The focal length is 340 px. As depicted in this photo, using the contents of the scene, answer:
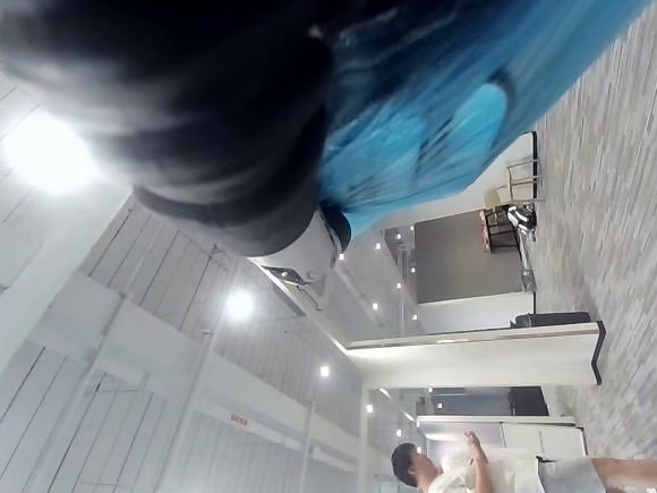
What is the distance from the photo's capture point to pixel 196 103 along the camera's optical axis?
7.5 cm

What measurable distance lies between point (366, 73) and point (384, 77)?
0.012 meters

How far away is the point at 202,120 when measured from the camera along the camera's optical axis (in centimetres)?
8.1

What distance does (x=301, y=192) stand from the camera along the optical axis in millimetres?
177

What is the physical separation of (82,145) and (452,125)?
19.2cm

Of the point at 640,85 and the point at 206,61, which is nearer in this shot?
the point at 206,61

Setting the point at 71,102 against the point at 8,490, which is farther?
the point at 8,490

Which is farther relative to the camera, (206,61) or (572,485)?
(572,485)

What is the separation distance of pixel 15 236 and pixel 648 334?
3.610 m

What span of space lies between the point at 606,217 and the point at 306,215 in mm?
2482

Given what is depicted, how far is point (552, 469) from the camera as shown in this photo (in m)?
1.514

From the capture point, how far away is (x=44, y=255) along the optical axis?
2004 millimetres

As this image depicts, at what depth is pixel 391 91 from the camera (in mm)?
169

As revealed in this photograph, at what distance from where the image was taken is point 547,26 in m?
0.135

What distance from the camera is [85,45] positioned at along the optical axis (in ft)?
0.203

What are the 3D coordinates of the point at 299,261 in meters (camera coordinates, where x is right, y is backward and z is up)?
(-0.022, -0.262, -0.011)

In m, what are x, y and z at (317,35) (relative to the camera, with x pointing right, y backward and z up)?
(-0.002, -0.077, 0.047)
